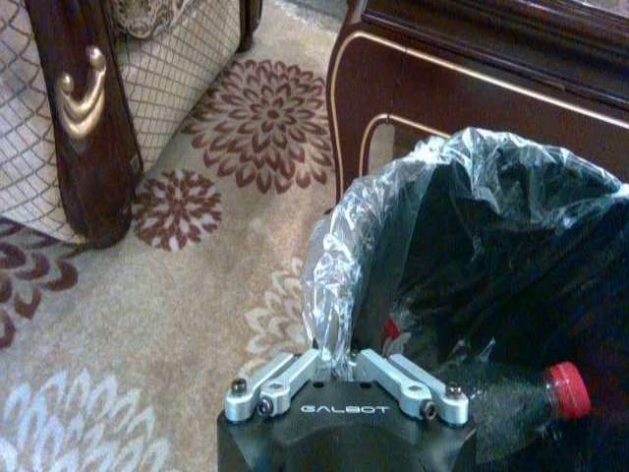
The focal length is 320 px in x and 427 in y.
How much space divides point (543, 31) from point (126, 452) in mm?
794

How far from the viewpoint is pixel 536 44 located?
1.519ft

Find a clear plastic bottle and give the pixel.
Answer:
[531,403]

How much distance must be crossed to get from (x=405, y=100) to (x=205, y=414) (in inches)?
21.38

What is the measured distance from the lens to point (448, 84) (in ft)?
1.710

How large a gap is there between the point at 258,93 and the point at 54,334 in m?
0.776

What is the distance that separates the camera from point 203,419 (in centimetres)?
56.0

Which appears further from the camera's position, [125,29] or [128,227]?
[128,227]

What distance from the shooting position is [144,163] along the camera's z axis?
0.758 metres

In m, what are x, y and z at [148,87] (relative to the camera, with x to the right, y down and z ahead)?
(-0.381, -0.252, 0.710)

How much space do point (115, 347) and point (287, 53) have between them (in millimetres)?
1017

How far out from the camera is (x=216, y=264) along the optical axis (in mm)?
730

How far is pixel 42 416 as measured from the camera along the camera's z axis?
0.524 metres

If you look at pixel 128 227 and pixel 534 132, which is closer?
pixel 534 132

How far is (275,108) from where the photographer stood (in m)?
1.077

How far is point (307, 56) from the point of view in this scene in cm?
129.0

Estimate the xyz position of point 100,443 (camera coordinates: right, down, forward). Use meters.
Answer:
(-0.357, 0.254, 0.516)

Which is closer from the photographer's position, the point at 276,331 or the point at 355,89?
the point at 355,89
